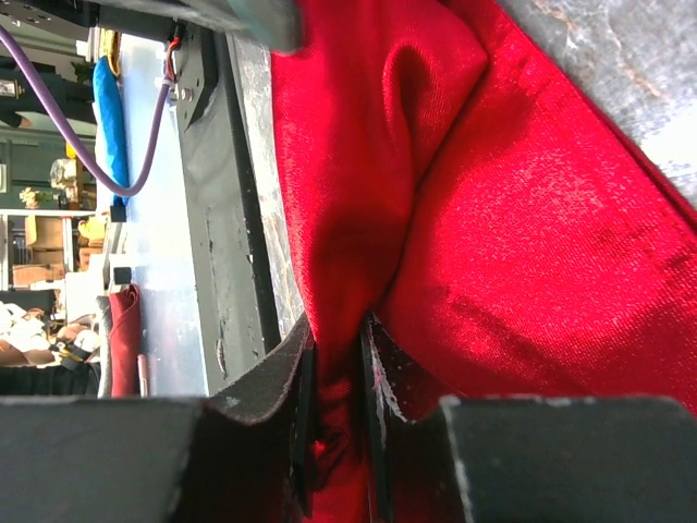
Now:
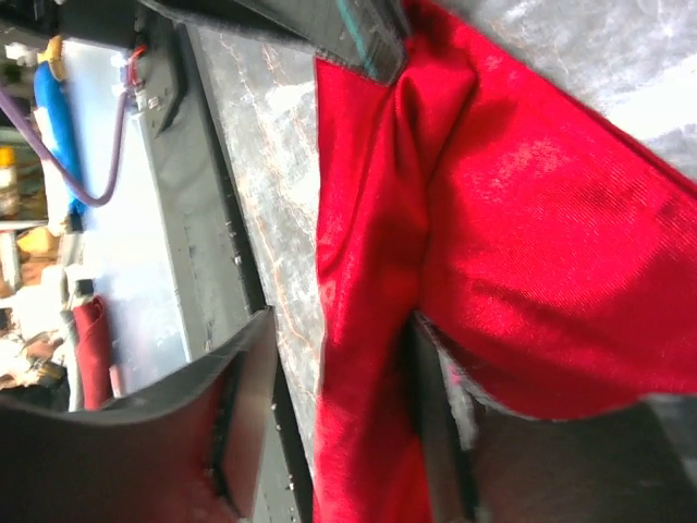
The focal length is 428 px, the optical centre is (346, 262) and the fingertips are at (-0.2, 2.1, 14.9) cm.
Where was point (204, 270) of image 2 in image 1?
[221, 266]
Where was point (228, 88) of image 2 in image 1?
[253, 78]
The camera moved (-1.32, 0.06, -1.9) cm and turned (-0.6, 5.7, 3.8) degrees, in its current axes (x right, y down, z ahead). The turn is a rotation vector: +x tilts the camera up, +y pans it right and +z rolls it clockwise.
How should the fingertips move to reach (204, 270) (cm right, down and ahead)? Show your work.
In image 1: (221, 266)
Lens distortion: small
Without the rotation = (221, 266) rotated by (0.6, -5.7, -3.8) degrees = (174, 272)
Shift in x = 174 - 204 = -30 px
Pixels from centre = 174 - 346 = -172 px
Depth = (focal length × move right - pixels from centre × move ahead) / shift = (428 × (-1.32) - (-172) × (-1.9)) / (-30) = (-564.96 - 326.8) / (-30) = -891.76 / (-30) = 29.7 cm
Right of the camera = (x - centre x) × depth / focal length = (204 - 346) × 29.7 / 428 = -9.9 cm
Down from the camera = (y - centre y) × depth / focal length = (270 - 262) × 29.7 / 428 = 0.6 cm
Offset = (right, down, depth) - fingertips = (-9.9, 0.6, 29.7) - (-0.2, 2.1, 14.9) = (-9.7, -1.5, 14.8) cm
Between the fingers? no
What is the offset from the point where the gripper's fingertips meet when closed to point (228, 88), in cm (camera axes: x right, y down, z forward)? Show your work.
In image 1: (253, 78)
Lens distortion: small
Without the rotation = (253, 78) rotated by (0.6, -5.7, -3.8) degrees = (194, 76)
Shift in x = 194 - 228 = -34 px
Pixels from centre = 194 - 346 = -152 px
Depth = (focal length × move right - pixels from centre × move ahead) / shift = (428 × (-1.32) - (-152) × (-1.9)) / (-34) = (-564.96 - 288.8) / (-34) = -853.76 / (-34) = 25.1 cm
Right of the camera = (x - centre x) × depth / focal length = (228 - 346) × 25.1 / 428 = -6.9 cm
Down from the camera = (y - centre y) × depth / focal length = (88 - 262) × 25.1 / 428 = -10.2 cm
Offset = (right, down, depth) - fingertips = (-6.9, -10.2, 25.1) - (-0.2, 2.1, 14.9) = (-6.7, -12.3, 10.2) cm
Between the fingers? no
